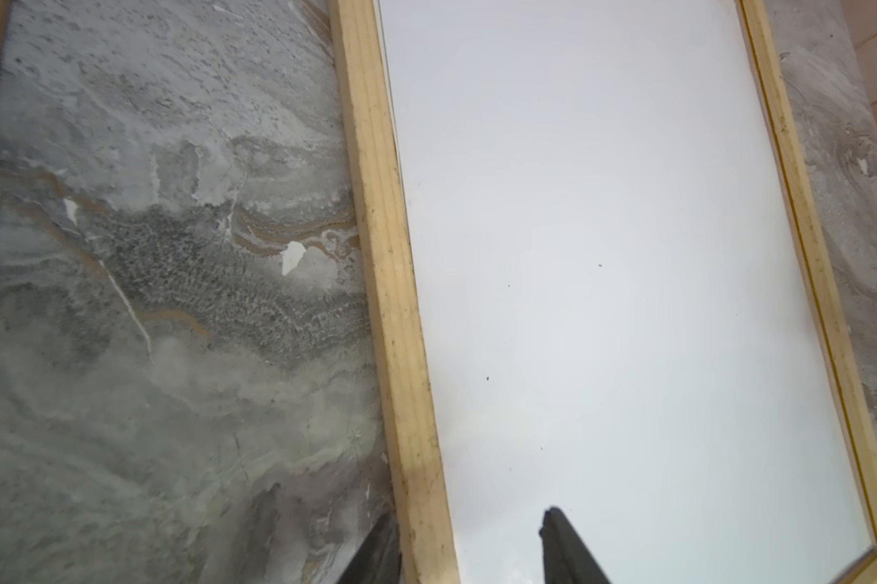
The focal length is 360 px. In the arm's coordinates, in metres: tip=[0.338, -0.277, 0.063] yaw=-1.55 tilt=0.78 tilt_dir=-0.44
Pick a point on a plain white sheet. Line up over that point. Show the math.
Plain white sheet: pixel (628, 374)
Spot straight below the gripper: (426, 504)
Error right in the picture ≈ 0.109 m
Error up in the picture ≈ 0.046 m
Picture right, in the arm's axes = (cos(yaw), sin(yaw)) = (cos(-1.55), sin(-1.55)) = (0.021, -1.000)
Picture up, in the arm's axes = (-sin(yaw), cos(yaw)) = (1.000, 0.021)
Move = error right × picture right + error up × picture up = 0.109 × (0.021, -1.000) + 0.046 × (1.000, 0.021) = (0.048, -0.108) m
Goal = tip + move = (0.338, -0.277) + (0.048, -0.108) = (0.386, -0.385) m
Length of the move = √(0.048² + (-0.108)²) = 0.118 m
Lined up to begin with (within 0.02 m)? 0.118 ≥ 0.02, so no
